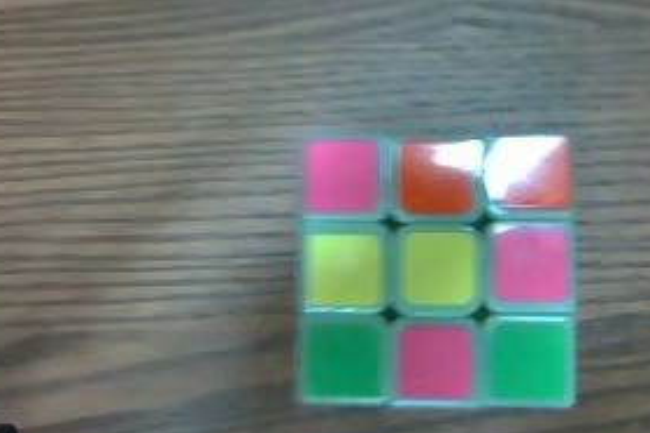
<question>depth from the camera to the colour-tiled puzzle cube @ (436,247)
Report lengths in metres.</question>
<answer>About 0.151 m.</answer>
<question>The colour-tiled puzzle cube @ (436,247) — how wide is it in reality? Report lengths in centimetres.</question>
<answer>About 5.4 cm.</answer>
